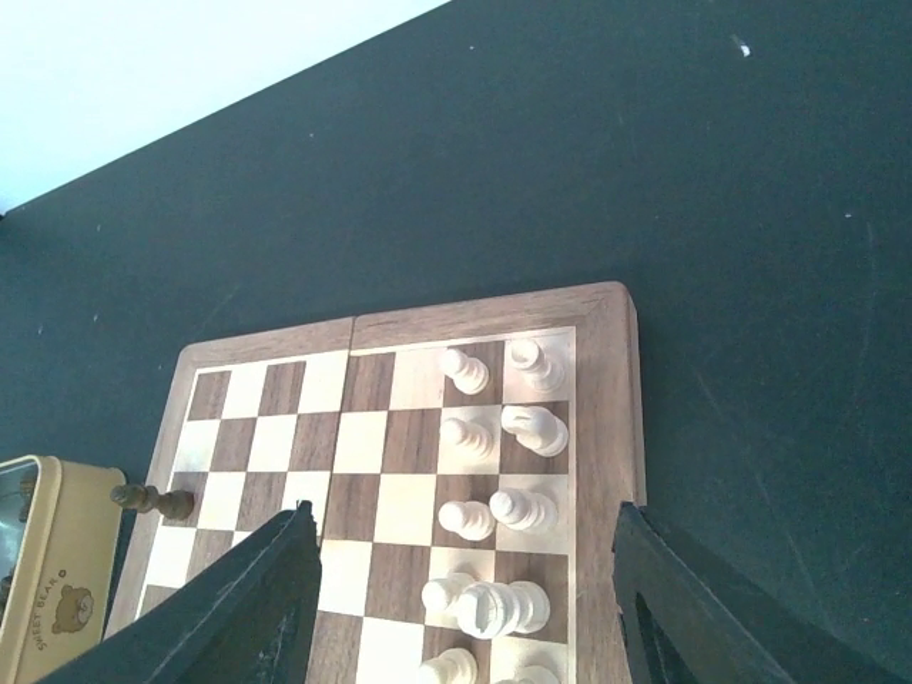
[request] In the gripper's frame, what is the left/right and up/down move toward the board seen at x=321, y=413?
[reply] It's 7.3 centimetres left and 8.8 centimetres down in the gripper's frame.
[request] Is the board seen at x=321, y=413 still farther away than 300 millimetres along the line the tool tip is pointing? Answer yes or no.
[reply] no
